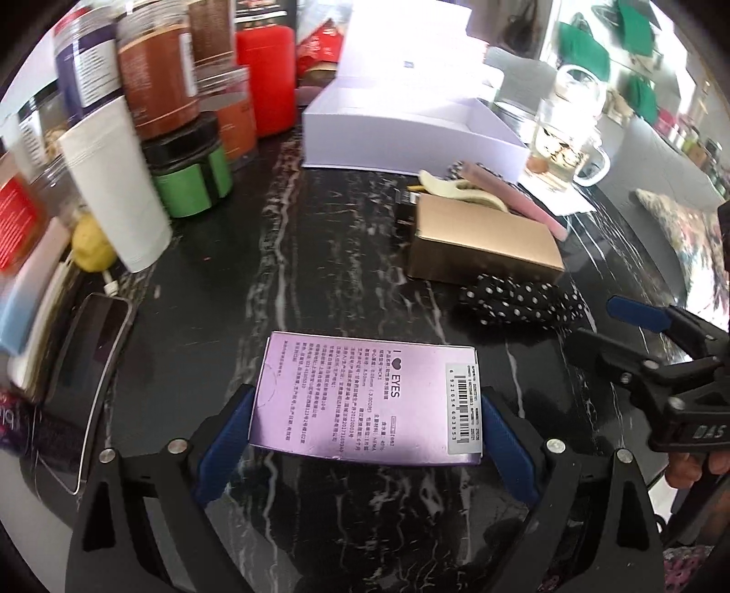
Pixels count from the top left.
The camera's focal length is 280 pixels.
Measured from the camera, pixel column 264, row 144 is 28.2 cm away.
Of pixel column 435, row 498 and pixel column 447, row 119, the lower depth value goes to pixel column 435, row 498.
The camera is separated from pixel column 411, row 388 by 10.4 cm.
Pixel column 284, row 491 is at a depth of 10.5 cm.
The scene depth at pixel column 439, row 306 is 16.6 cm.
